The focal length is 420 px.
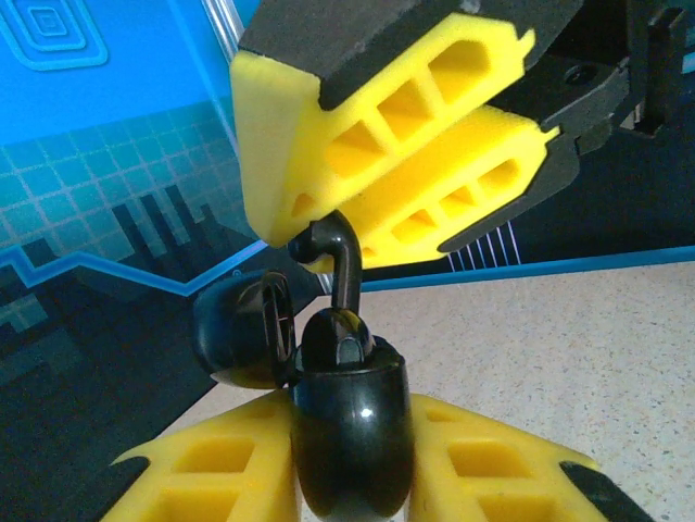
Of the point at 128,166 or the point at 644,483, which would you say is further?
the point at 128,166

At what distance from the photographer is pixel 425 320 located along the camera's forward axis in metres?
0.587

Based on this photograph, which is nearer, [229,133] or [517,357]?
[517,357]

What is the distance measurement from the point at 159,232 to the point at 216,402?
258 millimetres

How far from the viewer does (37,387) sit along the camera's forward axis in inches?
18.66

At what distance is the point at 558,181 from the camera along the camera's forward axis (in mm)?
102

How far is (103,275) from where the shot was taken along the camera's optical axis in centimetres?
54.6

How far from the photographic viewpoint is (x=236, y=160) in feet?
2.405

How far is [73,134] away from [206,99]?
226mm

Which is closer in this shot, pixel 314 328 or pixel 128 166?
pixel 314 328

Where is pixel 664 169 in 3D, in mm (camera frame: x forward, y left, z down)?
(503, -381, -110)

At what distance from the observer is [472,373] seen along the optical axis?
1.442 feet

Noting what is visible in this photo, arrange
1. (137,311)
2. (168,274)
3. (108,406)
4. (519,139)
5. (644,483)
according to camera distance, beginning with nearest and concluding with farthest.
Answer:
(519,139), (644,483), (108,406), (137,311), (168,274)

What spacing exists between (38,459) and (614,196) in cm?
75.8

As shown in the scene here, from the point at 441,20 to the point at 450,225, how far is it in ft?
0.160

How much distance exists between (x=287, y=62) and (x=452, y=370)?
43.3 centimetres

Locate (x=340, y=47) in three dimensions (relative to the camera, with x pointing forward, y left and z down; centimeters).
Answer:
(6.6, 0.1, -3.3)

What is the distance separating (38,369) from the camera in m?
0.477

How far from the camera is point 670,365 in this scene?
1.147 feet

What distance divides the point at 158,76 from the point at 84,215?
249 millimetres

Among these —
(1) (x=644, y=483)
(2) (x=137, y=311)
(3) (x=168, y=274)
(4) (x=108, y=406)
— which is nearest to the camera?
(1) (x=644, y=483)

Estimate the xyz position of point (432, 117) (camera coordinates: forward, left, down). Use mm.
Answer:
(77, -16, -26)

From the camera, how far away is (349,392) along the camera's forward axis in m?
0.061
